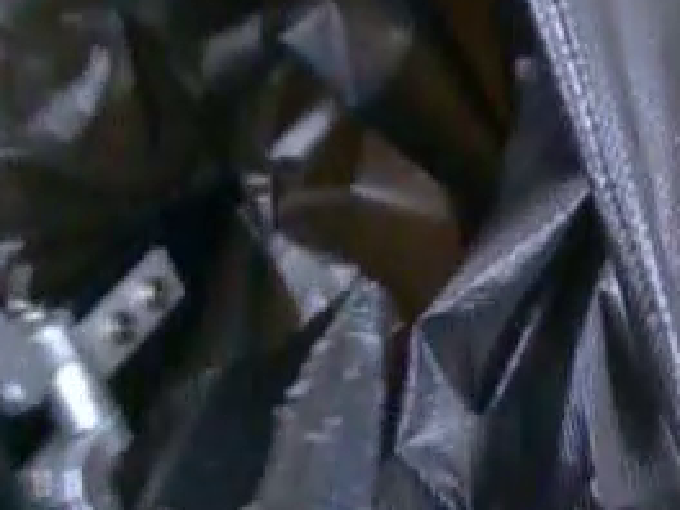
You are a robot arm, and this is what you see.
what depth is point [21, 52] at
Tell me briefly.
Point [21, 52] is at a depth of 18.5 centimeters.
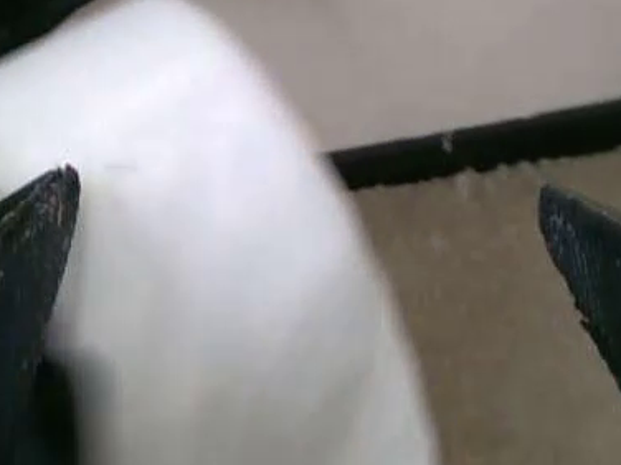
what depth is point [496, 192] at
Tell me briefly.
Point [496, 192] is at a depth of 61.0 centimeters.
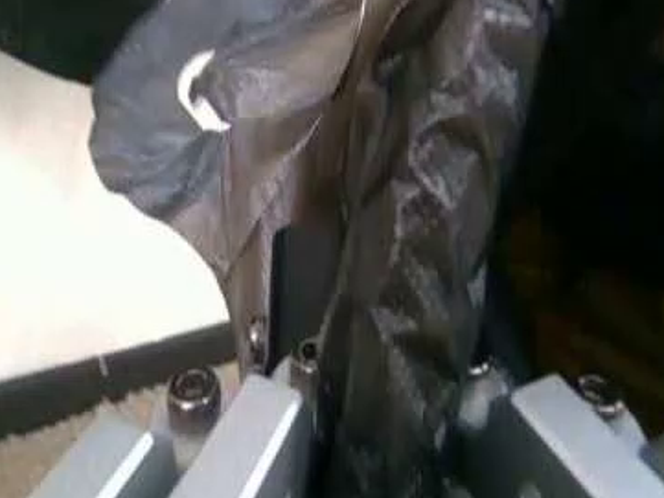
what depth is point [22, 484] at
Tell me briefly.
Point [22, 484] is at a depth of 53.1 centimeters.
